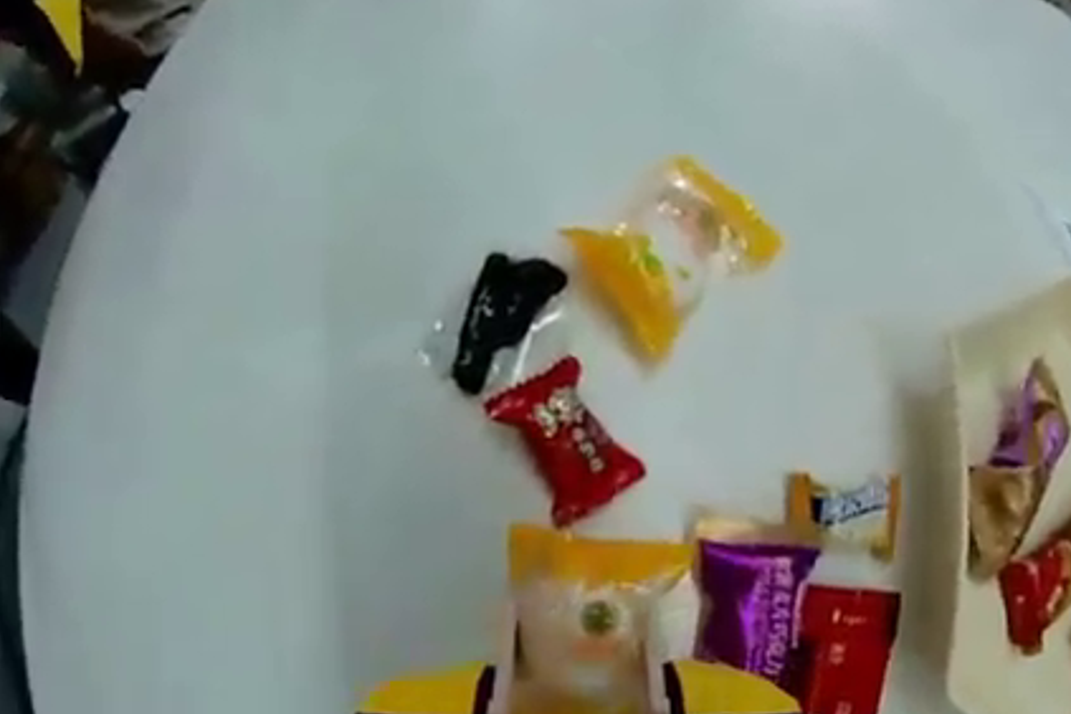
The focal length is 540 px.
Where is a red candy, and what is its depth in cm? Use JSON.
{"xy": [586, 467], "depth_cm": 15.3}
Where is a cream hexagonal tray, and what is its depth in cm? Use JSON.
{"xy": [991, 689], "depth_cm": 13.0}
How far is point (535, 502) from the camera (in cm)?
15.8
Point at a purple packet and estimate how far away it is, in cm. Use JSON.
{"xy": [750, 586], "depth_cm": 13.6}
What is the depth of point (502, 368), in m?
0.169
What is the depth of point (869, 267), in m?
0.188
